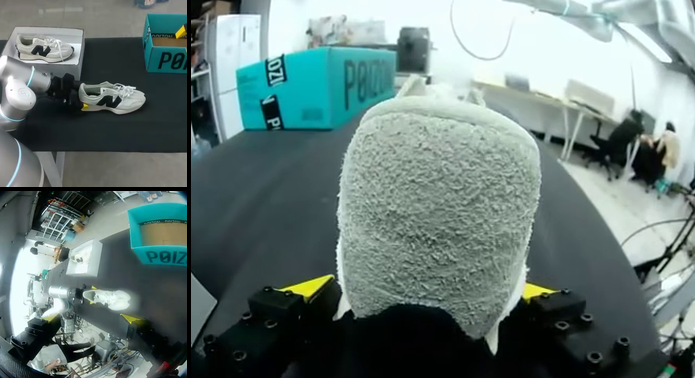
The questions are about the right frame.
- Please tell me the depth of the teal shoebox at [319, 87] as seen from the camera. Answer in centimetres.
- 31.0 cm
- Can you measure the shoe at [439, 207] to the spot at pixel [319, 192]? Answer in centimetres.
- 18.8 cm
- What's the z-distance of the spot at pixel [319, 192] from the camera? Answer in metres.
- 0.200 m
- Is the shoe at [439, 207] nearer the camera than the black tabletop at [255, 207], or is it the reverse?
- The shoe
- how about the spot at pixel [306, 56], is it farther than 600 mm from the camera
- No
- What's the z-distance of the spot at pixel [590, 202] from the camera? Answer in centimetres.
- 26.3 cm
